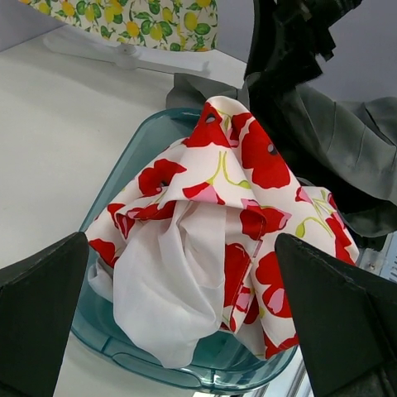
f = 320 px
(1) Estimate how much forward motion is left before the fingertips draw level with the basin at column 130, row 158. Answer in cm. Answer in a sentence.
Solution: Measured along the approach axis, the fingertips are short of the basin at column 130, row 158 by 23.8 cm.
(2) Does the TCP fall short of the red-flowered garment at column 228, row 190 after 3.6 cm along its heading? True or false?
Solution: true
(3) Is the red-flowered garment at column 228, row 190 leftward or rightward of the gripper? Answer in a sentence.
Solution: Horizontally, the red-flowered garment at column 228, row 190 is offset from the gripper to the right.
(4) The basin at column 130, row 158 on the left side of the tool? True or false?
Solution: true
